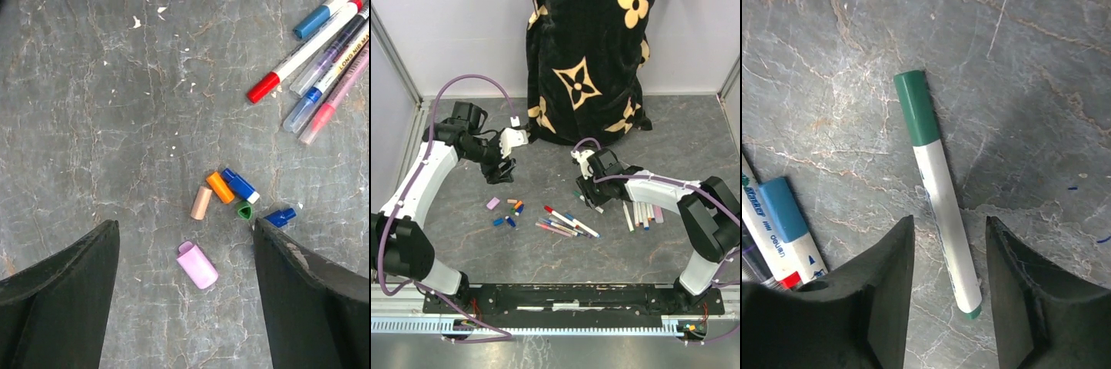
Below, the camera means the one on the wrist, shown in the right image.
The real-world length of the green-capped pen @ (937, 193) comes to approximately 120mm.
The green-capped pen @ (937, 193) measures 12mm across.
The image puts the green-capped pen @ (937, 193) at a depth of 148mm.
